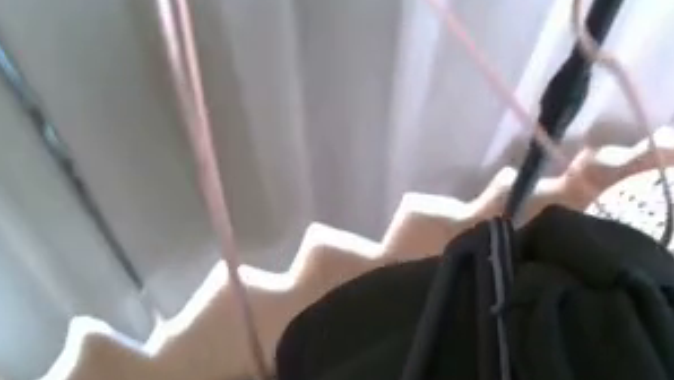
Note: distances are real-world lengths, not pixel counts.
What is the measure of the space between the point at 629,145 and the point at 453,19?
0.657 metres

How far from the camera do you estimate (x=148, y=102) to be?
0.914 m

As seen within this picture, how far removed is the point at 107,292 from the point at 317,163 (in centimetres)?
36.6

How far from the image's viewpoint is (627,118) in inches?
54.13

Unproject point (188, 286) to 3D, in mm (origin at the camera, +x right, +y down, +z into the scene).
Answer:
(-244, 165, 1304)

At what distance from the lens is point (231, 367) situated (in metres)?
1.331

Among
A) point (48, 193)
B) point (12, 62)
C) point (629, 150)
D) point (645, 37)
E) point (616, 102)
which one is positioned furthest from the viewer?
point (629, 150)

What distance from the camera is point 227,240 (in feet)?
4.089

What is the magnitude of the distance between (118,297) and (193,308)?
22.3 centimetres

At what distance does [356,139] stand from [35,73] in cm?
48.1

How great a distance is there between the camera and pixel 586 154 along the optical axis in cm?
145.2

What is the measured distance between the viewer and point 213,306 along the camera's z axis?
54.78 inches

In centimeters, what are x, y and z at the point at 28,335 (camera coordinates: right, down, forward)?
(-46.9, 22.9, 122.1)

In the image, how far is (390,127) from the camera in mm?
1116

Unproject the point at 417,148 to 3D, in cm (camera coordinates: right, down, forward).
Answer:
(13.9, -7.0, 126.9)

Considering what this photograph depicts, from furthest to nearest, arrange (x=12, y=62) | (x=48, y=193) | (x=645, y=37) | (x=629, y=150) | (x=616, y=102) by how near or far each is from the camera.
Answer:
(x=629, y=150)
(x=616, y=102)
(x=645, y=37)
(x=48, y=193)
(x=12, y=62)

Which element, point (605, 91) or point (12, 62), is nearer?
point (12, 62)

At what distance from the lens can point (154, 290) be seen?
123.0 centimetres

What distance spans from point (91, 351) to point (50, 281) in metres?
0.223

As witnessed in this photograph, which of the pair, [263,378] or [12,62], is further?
[263,378]

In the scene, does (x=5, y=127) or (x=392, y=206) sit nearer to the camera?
(x=5, y=127)

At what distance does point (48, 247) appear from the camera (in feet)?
3.485

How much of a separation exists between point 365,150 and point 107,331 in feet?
1.814
